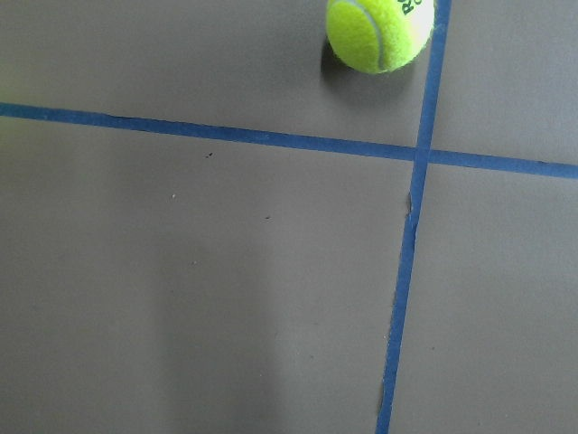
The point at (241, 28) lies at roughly 310 millimeters from the camera.
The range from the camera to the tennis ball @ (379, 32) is 249 millimeters.
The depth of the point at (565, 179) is 311 millimeters.
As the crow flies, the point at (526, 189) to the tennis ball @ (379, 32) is 165 millimeters.
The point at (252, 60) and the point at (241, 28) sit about 24 millimeters from each other.
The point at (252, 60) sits 312 millimeters from the camera.
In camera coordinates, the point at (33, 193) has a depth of 328 millimeters.
